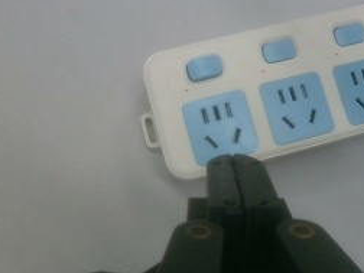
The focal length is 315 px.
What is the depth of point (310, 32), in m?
0.17
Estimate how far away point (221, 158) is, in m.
0.13
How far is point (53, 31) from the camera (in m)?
0.20
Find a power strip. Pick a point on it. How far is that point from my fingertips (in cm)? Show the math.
Where the fingertips would meet: at (229, 177), depth ≈ 11.2 cm
Power strip: at (299, 87), depth ≈ 16.9 cm
Forward = object depth - fingertip depth = 16.9 - 11.2 = 5.7 cm
Right of the fingertips ≈ 4.2 cm
Down from the fingertips ≈ -4.5 cm
Distance = sqrt(forward^2 + right^2 + down^2) = sqrt(5.7^2 + 4.2^2 + (-4.5)^2) = 8.4 cm
